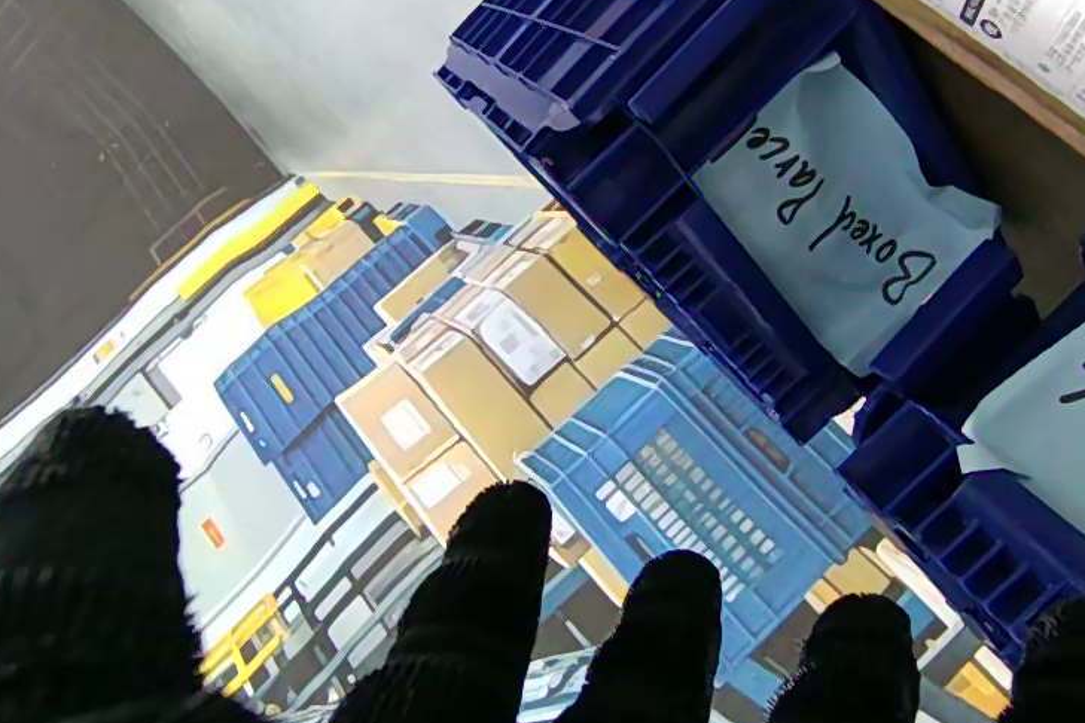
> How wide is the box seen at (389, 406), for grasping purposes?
0.057 meters
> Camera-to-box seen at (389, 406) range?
Depth: 0.610 meters.
